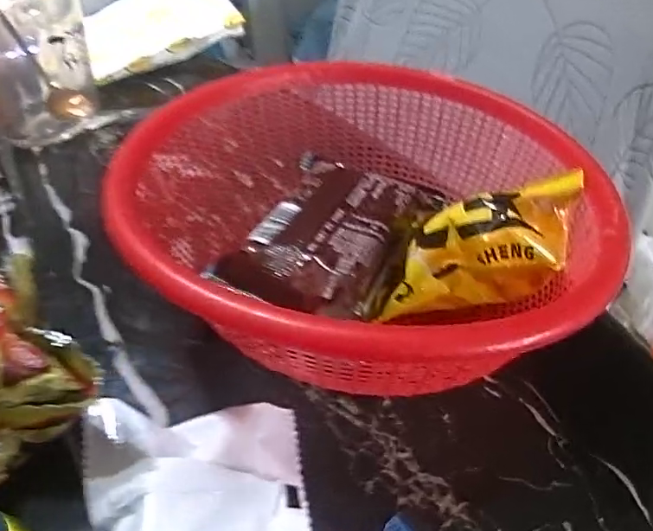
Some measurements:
Comparing the yellow packet at pixel (483, 252) and the grey leaf-print cover at pixel (536, 9), the smaller distance from the camera belongs to the yellow packet.
Comparing the dark brown bar at pixel (319, 244) and the spot at (122, 459), the smaller distance from the camera belongs to the spot at (122, 459).
Comparing the spot at (528, 120) and the spot at (362, 484), the smaller distance from the camera belongs to the spot at (362, 484).
Comparing the spot at (185, 479) and the spot at (300, 223), the smaller distance from the camera belongs to the spot at (185, 479).
